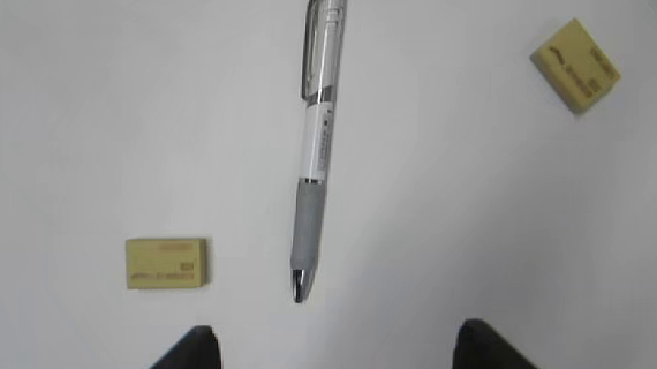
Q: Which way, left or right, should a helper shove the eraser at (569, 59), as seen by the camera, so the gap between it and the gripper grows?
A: right
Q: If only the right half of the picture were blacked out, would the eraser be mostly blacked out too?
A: yes
